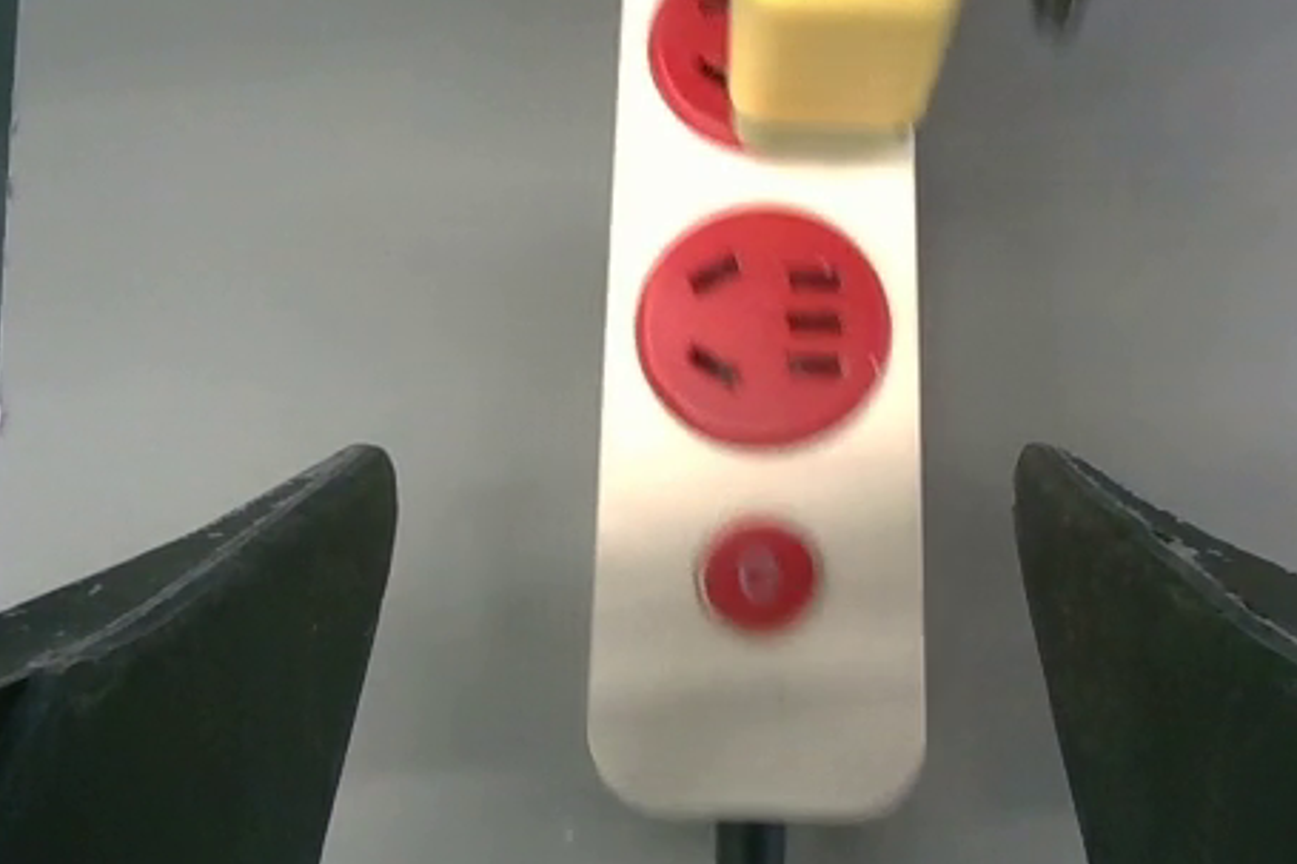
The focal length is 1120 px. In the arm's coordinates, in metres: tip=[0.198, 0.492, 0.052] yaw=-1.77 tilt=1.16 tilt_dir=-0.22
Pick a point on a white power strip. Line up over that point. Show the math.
White power strip: at (762, 691)
Where the gripper would land: (703, 482)
Gap right in the picture ≈ 0.008 m
Gap up in the picture ≈ -0.028 m
Picture right, in the arm's axes = (cos(yaw), sin(yaw)) = (cos(-1.77), sin(-1.77)) = (-0.198, -0.980)
Picture up, in the arm's axes = (-sin(yaw), cos(yaw)) = (0.980, -0.198)
Move = gap right × picture right + gap up × picture up = 0.008 × (-0.198, -0.980) + (-0.028) × (0.980, -0.198) = (-0.029, -0.002) m
New position = tip + move = (0.198, 0.492) + (-0.029, -0.002) = (0.169, 0.490) m
Distance to move = √((-0.029)² + (-0.002)²) = 0.029 m
Lined up before moving (within 0.02 m)? 0.029 ≥ 0.02, so no
